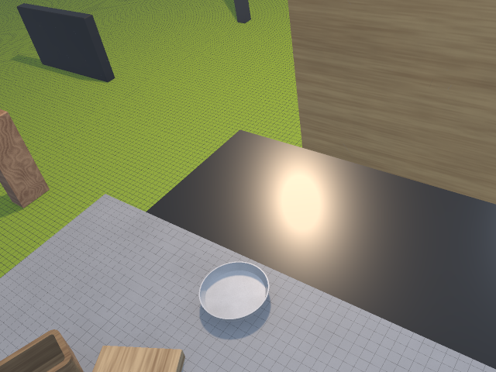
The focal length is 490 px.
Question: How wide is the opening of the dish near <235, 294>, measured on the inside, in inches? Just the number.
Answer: 2.5

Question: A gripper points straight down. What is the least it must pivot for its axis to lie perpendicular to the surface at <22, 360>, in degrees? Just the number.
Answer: 90

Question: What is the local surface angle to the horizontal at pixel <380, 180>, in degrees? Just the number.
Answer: 0

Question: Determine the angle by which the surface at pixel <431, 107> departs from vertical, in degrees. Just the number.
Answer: 0

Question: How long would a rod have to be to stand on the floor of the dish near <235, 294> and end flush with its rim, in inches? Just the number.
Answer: 0.3

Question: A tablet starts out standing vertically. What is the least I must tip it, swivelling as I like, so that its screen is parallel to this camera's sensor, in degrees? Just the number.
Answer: 39

